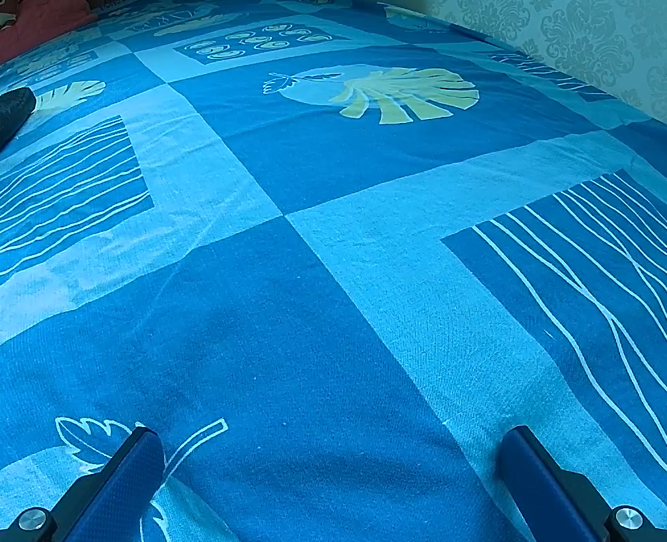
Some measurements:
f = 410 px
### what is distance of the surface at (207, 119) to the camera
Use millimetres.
232 millimetres

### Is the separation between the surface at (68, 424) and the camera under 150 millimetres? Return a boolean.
true

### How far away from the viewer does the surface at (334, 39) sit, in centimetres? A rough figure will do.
38 centimetres

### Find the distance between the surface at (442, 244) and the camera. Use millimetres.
150 millimetres

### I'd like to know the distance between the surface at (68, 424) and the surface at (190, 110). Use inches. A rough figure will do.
8 inches

